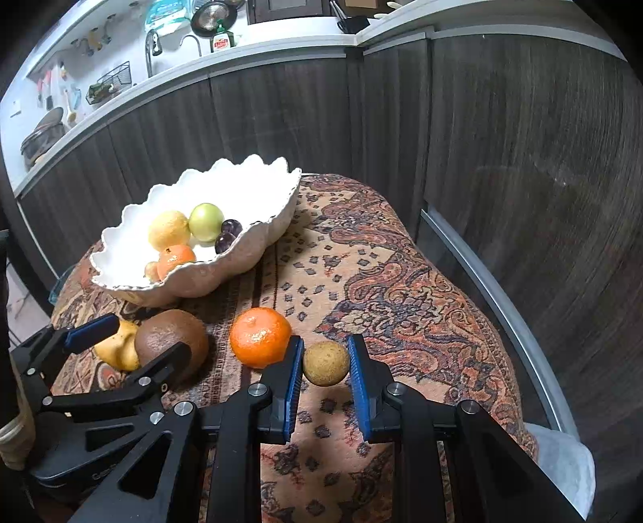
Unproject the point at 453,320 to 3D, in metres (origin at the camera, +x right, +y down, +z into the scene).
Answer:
(0.105, 0.035, 0.183)

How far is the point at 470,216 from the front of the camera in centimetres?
30.3

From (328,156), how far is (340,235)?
54.5cm

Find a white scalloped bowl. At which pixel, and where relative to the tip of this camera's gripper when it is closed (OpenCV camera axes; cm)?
[257, 250], offset (-5.9, -6.0, 7.6)

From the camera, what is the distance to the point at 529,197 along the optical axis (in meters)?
0.185

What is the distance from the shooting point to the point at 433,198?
15.66 inches

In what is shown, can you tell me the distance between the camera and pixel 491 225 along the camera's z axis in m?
0.261

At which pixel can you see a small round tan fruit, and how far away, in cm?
(325, 363), 10.0 cm

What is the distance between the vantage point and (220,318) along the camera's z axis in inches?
8.30

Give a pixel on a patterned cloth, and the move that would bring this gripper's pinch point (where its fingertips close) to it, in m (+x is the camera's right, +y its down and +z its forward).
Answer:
[402,290], offset (0.067, -0.025, 0.083)

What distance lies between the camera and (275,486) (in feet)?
0.354

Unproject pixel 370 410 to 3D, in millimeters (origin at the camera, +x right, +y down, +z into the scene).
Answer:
(14, 41, 68)

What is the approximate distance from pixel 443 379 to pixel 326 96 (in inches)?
29.10

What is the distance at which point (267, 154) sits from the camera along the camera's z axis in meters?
0.682

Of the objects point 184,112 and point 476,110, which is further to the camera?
point 184,112

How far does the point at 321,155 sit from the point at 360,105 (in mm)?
207

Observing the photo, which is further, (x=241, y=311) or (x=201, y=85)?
(x=201, y=85)

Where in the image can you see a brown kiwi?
[168,342]

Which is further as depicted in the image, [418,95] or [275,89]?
[275,89]

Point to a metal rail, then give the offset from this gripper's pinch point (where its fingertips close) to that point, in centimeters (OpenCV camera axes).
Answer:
[502, 314], offset (22.5, 1.1, 12.7)

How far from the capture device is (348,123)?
2.126 feet

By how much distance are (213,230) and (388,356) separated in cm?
23.2
